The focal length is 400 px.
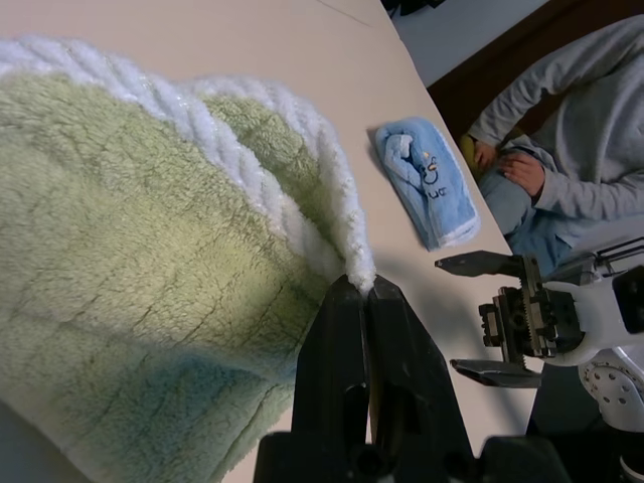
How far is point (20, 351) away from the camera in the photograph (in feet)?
0.48

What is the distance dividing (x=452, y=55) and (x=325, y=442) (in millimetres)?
1563

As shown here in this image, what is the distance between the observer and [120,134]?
0.15 metres

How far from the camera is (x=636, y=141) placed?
87.3 centimetres

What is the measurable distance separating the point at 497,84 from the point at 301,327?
1388 mm

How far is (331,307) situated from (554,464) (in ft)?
0.24

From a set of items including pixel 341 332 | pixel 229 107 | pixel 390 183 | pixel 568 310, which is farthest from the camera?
pixel 390 183

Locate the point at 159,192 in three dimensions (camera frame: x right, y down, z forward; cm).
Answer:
(-6.6, -2.2, 16.2)

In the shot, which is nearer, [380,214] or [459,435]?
[459,435]

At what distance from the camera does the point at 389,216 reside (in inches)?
15.61

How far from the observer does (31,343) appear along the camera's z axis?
0.491 feet

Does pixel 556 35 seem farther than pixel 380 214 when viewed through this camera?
Yes

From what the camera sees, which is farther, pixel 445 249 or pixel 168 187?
pixel 445 249

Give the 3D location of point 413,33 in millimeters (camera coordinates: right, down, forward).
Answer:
(339, -778, 1451)

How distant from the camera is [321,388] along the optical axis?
108mm

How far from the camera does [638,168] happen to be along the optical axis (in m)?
0.91

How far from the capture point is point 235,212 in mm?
168

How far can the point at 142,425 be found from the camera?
16.4 centimetres

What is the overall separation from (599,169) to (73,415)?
1088mm

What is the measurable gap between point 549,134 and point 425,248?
790 mm

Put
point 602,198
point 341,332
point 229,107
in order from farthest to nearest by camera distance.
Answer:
point 602,198 → point 229,107 → point 341,332

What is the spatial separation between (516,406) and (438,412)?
0.41 meters

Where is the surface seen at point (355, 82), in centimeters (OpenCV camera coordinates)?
(4.1, -19.3, 46.9)
